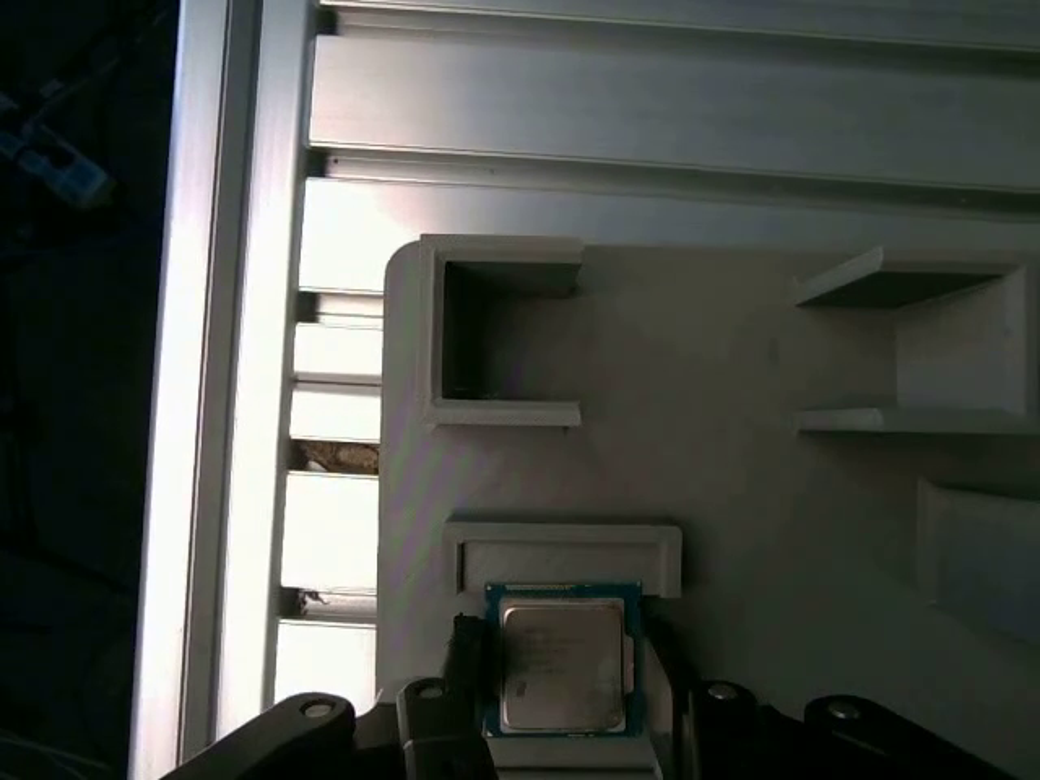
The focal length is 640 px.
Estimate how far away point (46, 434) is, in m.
0.979
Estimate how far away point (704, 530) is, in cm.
16.6
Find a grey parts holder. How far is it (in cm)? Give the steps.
Pixel: (475, 275)
Opposite edges: (489, 424), (491, 237)
Span in pixels = sqrt((491 - 489)^2 + (424 - 237)^2) = 187 px
Actual span: about 3.8 cm
Distance = focal length * actual span / span in pixels = 640 * 3.8 / 187 = 13.0 cm
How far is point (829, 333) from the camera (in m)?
0.168
